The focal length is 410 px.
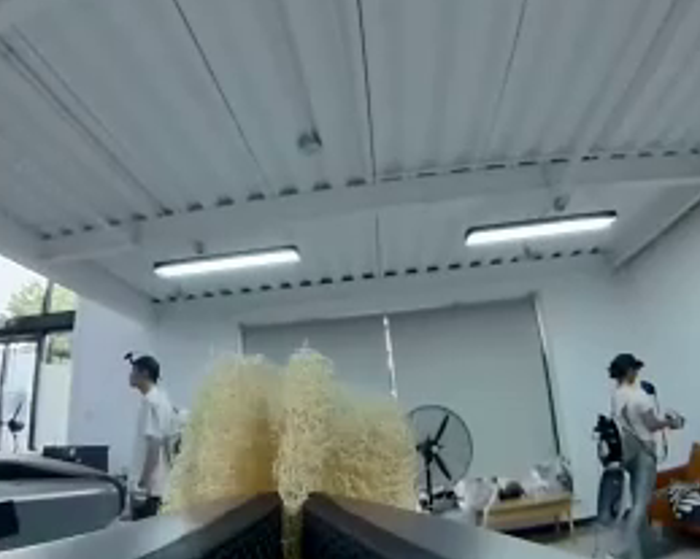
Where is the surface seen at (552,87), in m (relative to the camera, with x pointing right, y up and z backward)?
(1.091, 1.018, -1.983)

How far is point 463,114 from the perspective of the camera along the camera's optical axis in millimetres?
2157

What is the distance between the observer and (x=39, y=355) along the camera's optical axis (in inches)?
179.02

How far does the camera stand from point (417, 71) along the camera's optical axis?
1848 mm

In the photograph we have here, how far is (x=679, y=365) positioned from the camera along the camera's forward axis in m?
3.239

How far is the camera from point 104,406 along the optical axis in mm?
4046

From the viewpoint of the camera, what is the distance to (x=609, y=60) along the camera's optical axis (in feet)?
5.882

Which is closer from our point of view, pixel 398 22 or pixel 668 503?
pixel 398 22

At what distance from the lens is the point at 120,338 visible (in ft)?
14.122

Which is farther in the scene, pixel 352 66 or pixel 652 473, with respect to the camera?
pixel 652 473

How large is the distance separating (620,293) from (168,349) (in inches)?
197.02

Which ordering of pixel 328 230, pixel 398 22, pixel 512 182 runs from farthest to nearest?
pixel 328 230
pixel 512 182
pixel 398 22

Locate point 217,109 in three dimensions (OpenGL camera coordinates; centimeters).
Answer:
(-66.2, 87.5, -192.9)

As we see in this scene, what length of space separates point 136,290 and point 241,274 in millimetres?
1217

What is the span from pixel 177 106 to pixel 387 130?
45.11 inches

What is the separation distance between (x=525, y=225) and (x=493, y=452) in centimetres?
236.1

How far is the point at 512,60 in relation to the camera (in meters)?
1.800

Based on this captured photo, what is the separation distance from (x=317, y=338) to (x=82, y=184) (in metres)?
2.759

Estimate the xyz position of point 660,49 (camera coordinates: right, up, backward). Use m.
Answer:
(1.580, 1.149, -1.667)

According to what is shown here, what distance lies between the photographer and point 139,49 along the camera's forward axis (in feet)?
4.978

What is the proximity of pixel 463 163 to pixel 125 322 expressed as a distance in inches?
158.14

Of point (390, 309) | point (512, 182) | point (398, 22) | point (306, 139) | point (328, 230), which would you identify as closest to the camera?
point (398, 22)

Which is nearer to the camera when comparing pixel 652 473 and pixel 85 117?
pixel 85 117
